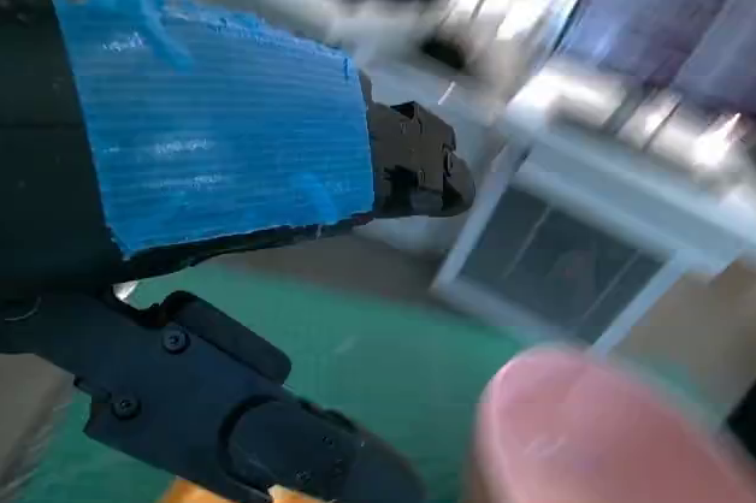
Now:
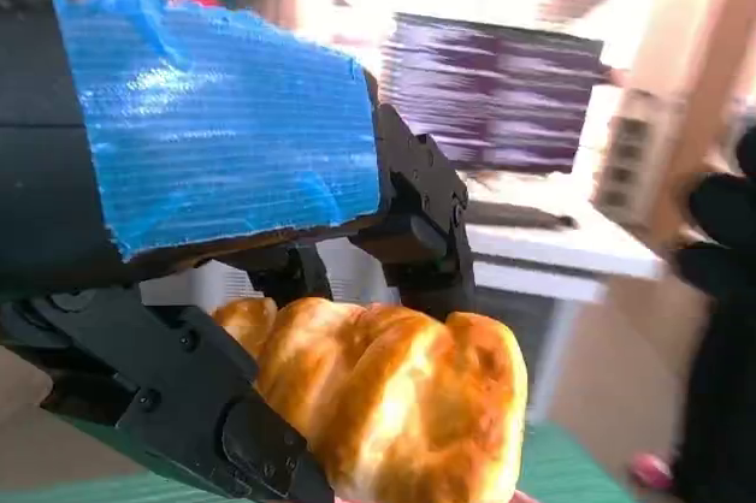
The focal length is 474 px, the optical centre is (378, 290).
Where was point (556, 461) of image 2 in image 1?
[687, 386]
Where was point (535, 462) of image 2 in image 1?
[668, 380]
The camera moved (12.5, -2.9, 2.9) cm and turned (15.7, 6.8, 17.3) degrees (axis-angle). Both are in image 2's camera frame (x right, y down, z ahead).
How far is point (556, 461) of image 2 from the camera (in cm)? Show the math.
Match in image 1: (687, 386)
Lens distortion: small
Without the rotation = (687, 386) rotated by (-15.7, -6.8, -17.3) degrees = (663, 426)
Parallax in x = 663 - 556 = 107 px
Pixels from centre = 663 - 378 = 285 px
Depth = (focal length · move right - pixels from centre · move ahead) / parallax = (474 · 12.5 - 285 · 2.9) / 107 = (5925 - 826.5) / 107 = 5098.5 / 107 = 47.6 cm
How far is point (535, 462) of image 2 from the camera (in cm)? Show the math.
Match in image 1: (668, 380)
Lens distortion: small
Without the rotation = (668, 380) rotated by (-15.7, -6.8, -17.3) degrees = (644, 426)
Parallax in x = 644 - 535 = 109 px
Pixels from centre = 644 - 378 = 266 px
Depth = (focal length · move right - pixels from centre · move ahead) / parallax = (474 · 12.5 - 266 · 2.9) / 109 = (5925 - 771.4) / 109 = 5153.6 / 109 = 47.3 cm
